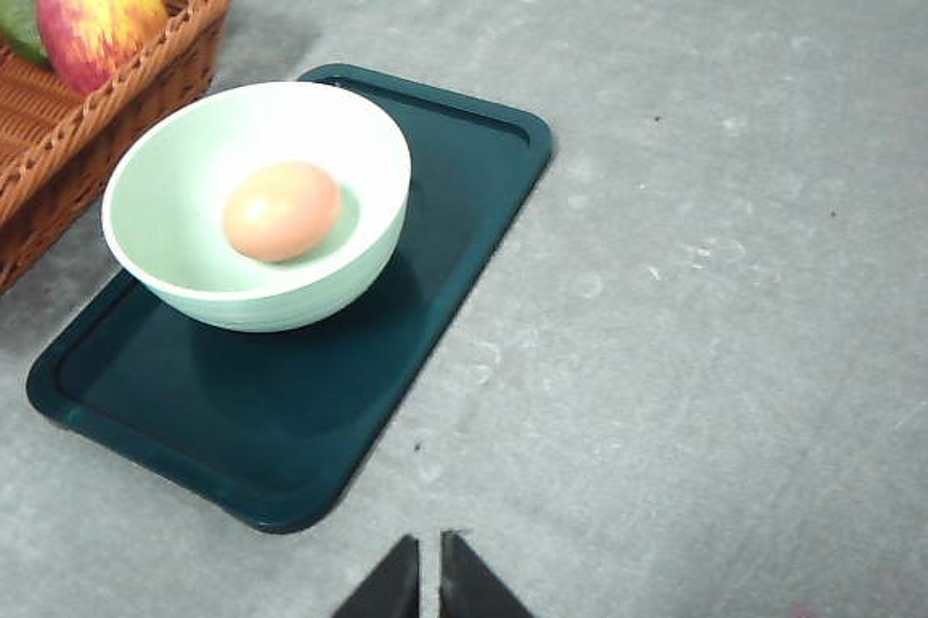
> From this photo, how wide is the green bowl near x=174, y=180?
0.129 meters
